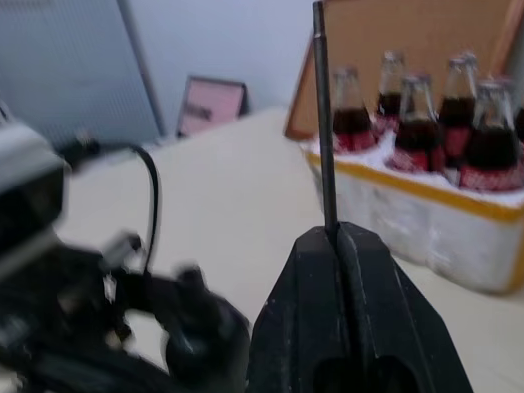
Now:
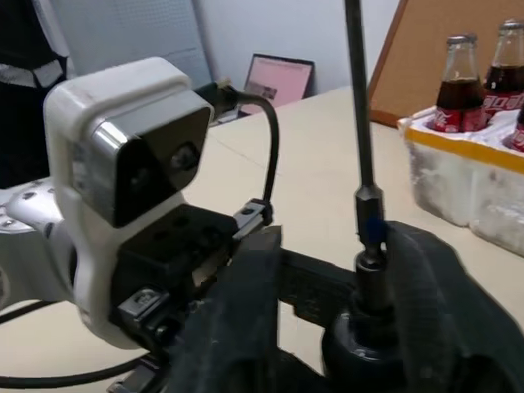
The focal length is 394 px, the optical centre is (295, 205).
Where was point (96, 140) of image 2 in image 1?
out of view
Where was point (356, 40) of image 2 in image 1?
moved
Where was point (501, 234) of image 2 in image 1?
[389, 242]
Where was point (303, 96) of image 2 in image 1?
[236, 117]
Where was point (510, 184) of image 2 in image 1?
[390, 199]
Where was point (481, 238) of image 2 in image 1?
hidden
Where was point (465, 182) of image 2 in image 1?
[357, 199]
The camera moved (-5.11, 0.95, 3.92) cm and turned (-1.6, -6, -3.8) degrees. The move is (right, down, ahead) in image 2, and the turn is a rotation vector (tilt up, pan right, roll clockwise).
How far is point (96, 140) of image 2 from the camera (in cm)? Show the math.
Same point in image 1: out of view, so can't triangulate
Estimated depth ~ 11.1 cm
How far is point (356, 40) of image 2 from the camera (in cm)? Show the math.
Same point in image 1: it moved, so can't triangulate
Estimated depth ~ 9.1 cm
